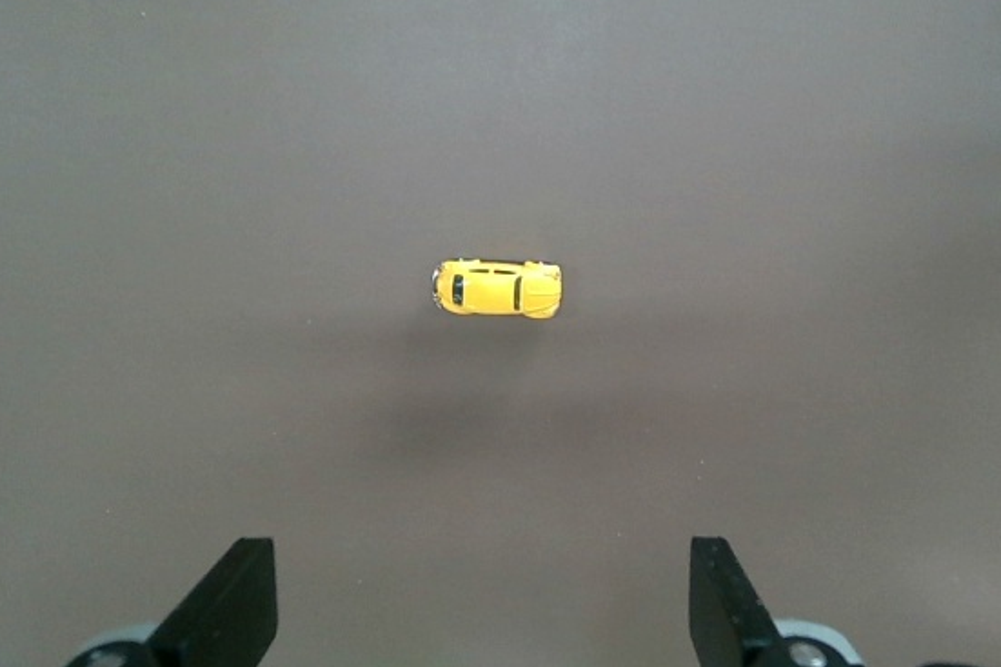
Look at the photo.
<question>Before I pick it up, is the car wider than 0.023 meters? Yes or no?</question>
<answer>yes</answer>
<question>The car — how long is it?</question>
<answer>0.109 meters</answer>
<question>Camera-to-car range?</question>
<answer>0.585 meters</answer>
